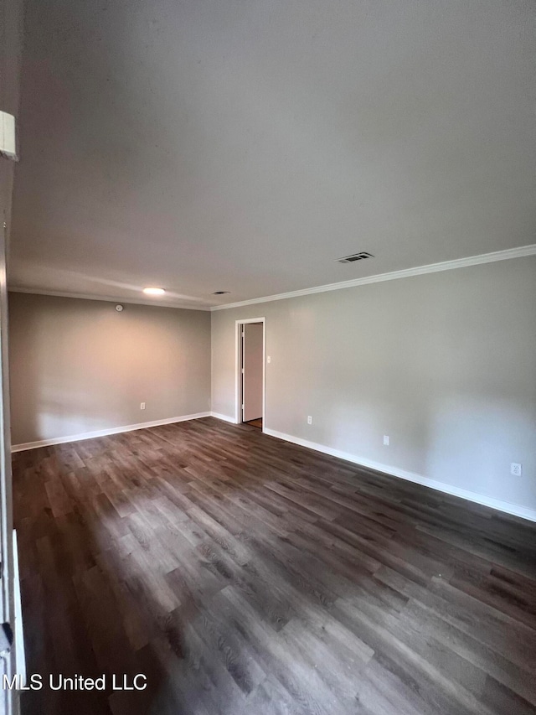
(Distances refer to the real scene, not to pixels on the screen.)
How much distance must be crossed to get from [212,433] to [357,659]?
4.05 metres

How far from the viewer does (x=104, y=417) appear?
5020 mm

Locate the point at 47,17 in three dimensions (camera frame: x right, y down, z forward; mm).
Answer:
(-602, -927, 759)

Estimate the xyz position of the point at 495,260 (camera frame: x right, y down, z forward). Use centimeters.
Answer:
(223, -95, 273)

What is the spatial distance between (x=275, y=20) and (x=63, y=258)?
2967 millimetres

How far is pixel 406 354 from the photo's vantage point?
11.0 ft

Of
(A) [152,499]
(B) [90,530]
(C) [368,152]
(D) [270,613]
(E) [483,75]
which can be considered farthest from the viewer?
(A) [152,499]

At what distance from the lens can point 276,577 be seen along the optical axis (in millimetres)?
1918

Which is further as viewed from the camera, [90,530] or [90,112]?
[90,530]

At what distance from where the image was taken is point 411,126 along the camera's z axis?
1.15 m

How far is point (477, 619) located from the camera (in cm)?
164

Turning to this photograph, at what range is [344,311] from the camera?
396cm

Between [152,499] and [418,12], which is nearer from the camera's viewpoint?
[418,12]

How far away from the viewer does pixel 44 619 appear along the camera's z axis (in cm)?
161

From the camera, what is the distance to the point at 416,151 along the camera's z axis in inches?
50.8

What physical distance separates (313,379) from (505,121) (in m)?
3.52

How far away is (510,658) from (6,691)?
7.09 ft

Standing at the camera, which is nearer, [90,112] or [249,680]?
[90,112]

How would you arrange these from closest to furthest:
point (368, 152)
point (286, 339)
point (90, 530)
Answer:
point (368, 152) < point (90, 530) < point (286, 339)

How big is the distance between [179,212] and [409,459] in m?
3.50

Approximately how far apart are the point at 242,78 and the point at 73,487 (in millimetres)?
3920

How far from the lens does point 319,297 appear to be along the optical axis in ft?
14.0

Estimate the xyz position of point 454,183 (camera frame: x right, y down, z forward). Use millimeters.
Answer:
(1038, -966, 1550)
